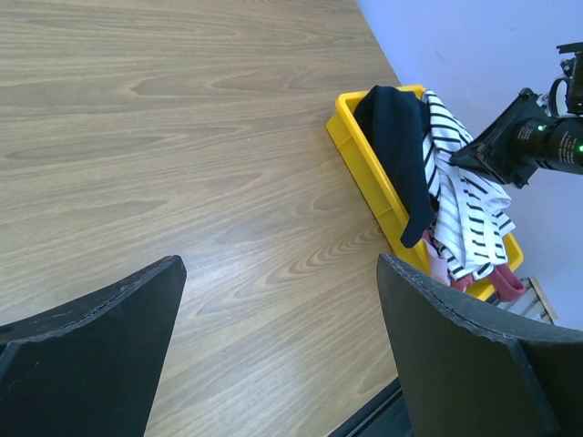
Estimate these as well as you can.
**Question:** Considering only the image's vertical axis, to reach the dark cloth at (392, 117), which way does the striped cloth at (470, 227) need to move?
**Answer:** up

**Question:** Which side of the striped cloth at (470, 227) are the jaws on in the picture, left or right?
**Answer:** left

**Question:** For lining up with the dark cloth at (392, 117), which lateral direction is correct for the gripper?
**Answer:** right

